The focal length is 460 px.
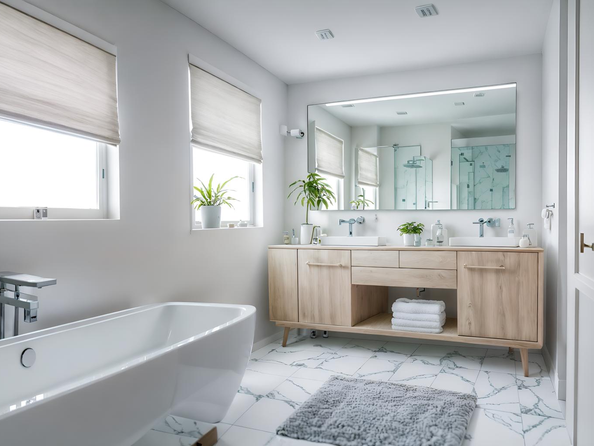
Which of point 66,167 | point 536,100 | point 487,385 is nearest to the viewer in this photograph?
point 66,167

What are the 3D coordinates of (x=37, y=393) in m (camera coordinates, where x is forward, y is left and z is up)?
(1.82, 1.03, -0.68)

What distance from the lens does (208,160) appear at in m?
3.44

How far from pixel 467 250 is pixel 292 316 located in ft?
4.71

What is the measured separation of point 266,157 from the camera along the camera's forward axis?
13.3 ft

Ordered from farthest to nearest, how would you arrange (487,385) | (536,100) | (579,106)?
(536,100) > (487,385) > (579,106)

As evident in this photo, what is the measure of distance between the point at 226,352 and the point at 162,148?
1368 millimetres

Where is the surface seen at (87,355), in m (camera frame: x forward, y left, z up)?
(2.09, 0.96, -0.60)

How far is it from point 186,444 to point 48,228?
1.17 metres

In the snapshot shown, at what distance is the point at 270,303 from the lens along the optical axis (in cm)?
382

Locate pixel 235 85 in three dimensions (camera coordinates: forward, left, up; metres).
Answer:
(3.54, 0.47, 1.06)

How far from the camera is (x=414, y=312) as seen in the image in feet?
11.3

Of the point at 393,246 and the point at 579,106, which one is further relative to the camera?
the point at 393,246

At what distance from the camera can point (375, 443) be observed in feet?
7.02

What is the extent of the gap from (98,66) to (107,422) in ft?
5.76

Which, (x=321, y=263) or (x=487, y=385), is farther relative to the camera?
(x=321, y=263)

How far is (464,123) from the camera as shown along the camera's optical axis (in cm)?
379

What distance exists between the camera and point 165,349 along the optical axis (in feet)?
5.52

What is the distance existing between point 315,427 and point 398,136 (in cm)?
256

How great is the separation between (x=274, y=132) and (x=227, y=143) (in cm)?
87

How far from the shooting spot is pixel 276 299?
3794 millimetres

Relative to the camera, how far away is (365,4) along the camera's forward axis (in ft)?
9.28
